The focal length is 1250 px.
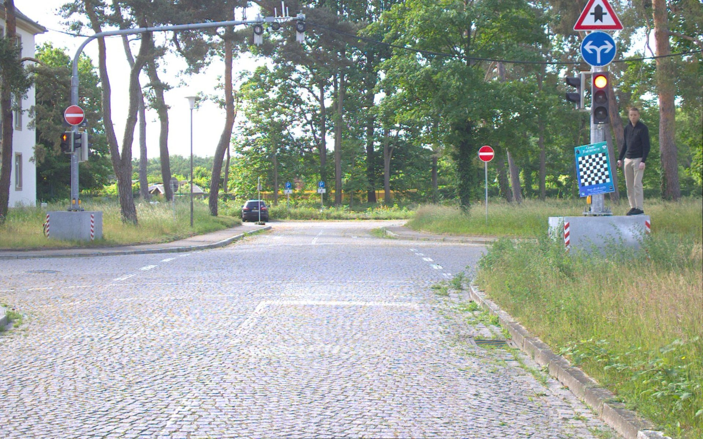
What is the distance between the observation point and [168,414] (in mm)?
8697

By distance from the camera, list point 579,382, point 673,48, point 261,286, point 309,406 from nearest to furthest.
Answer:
point 309,406, point 579,382, point 261,286, point 673,48

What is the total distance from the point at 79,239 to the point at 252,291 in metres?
18.6

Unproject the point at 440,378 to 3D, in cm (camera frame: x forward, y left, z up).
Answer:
(1070, -78, -139)

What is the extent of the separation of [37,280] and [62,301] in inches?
183

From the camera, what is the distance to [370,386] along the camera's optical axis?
10171mm

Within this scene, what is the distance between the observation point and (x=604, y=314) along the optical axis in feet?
42.2

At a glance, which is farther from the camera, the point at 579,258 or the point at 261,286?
the point at 261,286

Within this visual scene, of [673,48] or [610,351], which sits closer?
[610,351]

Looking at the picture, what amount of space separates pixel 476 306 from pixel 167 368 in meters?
7.81

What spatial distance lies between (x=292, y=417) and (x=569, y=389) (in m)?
3.00

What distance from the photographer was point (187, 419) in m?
8.56

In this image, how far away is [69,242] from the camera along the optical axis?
36.6 m

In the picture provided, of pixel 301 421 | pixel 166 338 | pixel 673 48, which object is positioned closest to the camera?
pixel 301 421

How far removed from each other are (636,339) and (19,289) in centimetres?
1373

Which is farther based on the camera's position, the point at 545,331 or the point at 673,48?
the point at 673,48

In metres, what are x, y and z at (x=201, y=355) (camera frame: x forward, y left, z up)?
(11.84, 1.40, -1.31)

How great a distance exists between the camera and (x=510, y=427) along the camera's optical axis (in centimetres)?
863

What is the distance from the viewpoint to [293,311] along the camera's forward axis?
1651cm

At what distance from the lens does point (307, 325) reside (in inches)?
577

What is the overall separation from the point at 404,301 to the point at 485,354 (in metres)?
5.85

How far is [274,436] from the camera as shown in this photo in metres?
8.00

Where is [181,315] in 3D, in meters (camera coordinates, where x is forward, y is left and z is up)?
(16.17, 2.16, -1.28)
